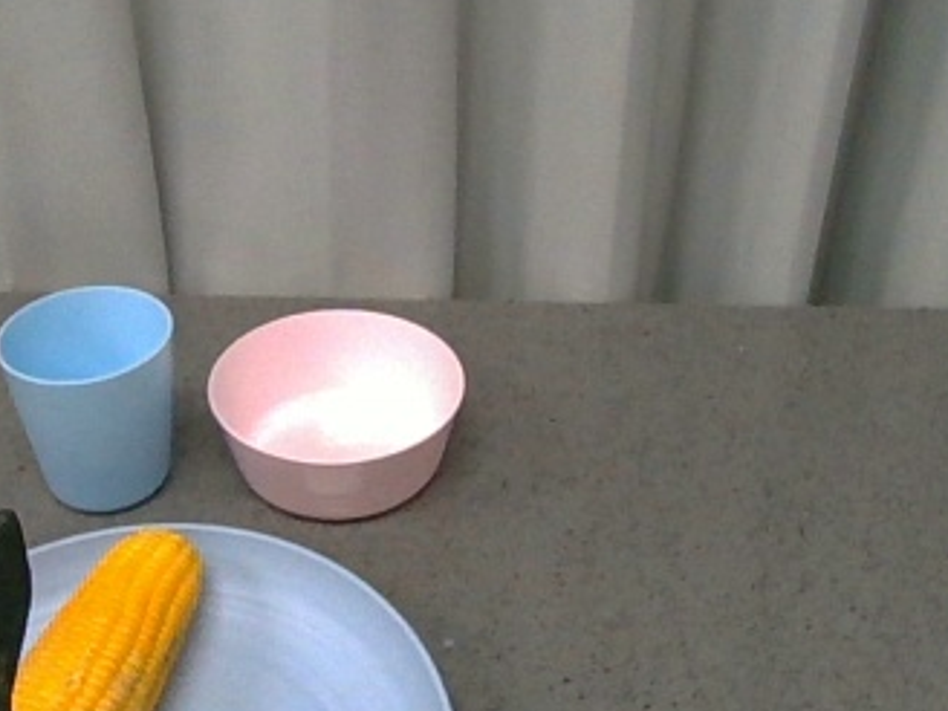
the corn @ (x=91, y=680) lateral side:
left
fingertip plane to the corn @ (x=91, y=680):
19.1 cm
